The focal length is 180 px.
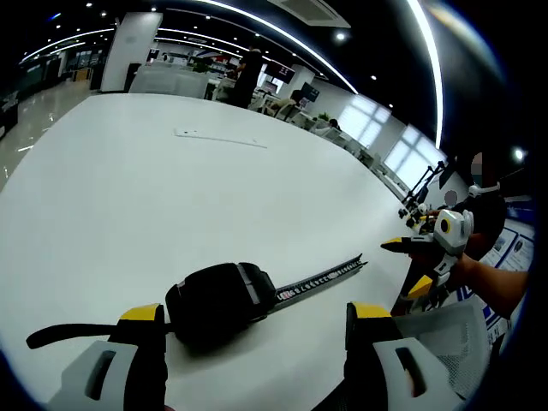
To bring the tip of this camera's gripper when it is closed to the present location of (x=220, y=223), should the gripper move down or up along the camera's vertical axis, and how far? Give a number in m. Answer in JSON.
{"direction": "up", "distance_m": 0.051}

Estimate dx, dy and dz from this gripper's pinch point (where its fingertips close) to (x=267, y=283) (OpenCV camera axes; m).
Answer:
(-0.001, -0.012, 0.007)

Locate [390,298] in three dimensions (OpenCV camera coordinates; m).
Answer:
(0.271, 0.173, 0.291)

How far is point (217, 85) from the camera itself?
2.695 metres

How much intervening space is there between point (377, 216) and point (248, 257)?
1.976 ft

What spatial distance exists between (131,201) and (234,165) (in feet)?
0.779

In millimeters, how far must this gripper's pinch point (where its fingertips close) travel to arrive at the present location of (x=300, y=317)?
108

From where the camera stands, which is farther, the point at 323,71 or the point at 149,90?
the point at 323,71

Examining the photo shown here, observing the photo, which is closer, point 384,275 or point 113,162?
point 113,162

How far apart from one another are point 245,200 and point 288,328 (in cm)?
21.5

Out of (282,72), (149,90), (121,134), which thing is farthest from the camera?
(282,72)

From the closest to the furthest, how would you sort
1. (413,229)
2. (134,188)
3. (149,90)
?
(134,188) → (149,90) → (413,229)

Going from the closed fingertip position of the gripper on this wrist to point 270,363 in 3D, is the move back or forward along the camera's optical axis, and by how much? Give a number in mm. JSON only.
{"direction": "forward", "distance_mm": 24}

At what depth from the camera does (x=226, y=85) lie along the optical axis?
262.6cm

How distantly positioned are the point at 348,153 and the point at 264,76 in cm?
335.2

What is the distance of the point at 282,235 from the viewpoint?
28.9cm

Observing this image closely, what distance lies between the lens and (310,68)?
486.1cm

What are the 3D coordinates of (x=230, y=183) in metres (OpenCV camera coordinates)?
(-0.063, -0.064, 0.332)

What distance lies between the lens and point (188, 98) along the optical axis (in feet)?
2.468

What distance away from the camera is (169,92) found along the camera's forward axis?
73.5 centimetres

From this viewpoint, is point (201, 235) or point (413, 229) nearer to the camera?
point (201, 235)

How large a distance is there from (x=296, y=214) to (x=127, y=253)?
0.969ft

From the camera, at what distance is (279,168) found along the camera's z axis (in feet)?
1.588

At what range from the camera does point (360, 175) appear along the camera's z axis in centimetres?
106.0

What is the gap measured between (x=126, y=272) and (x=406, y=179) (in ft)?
18.555

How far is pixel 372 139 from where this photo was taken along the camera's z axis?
15.018ft

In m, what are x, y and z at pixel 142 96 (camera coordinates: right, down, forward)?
(-0.561, -0.560, 0.553)
